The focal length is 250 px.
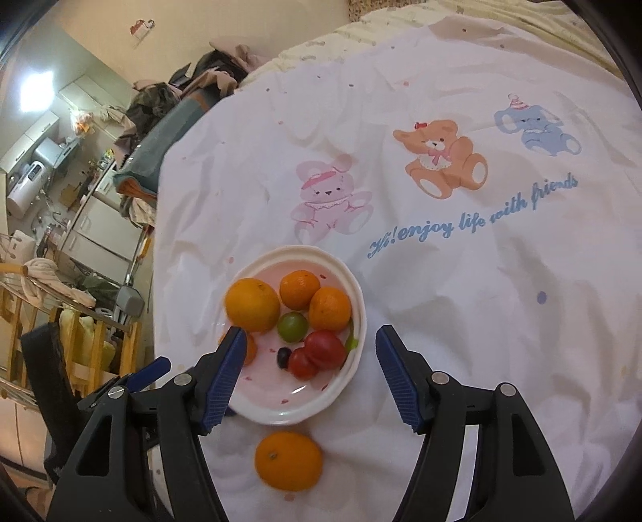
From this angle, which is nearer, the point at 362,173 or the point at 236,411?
the point at 236,411

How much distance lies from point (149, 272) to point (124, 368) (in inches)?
36.22

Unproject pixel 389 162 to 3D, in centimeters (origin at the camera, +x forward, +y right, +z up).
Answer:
(27.2, 9.5, 12.8)

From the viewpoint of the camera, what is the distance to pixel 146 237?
2.124 m

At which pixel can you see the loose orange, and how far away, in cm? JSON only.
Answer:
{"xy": [289, 461], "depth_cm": 16.5}

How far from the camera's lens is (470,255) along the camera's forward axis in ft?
0.628

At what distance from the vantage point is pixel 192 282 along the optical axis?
0.365 m

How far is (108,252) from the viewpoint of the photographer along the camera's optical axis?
1.812 metres

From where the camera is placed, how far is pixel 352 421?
188mm

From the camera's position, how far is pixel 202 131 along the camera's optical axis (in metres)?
0.520

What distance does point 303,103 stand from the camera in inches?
17.53

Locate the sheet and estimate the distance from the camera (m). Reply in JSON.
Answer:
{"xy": [481, 281], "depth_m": 0.176}

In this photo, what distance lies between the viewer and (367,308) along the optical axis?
0.756 ft

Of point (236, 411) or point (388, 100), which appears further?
point (388, 100)

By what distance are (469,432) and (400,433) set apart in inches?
2.26

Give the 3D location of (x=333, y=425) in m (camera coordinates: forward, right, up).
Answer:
(0.193, 0.020, -0.145)

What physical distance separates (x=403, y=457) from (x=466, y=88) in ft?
1.584

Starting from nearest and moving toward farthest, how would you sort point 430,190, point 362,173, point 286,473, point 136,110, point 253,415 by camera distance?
point 286,473, point 253,415, point 430,190, point 362,173, point 136,110

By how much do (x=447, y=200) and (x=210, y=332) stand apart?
1.068 feet
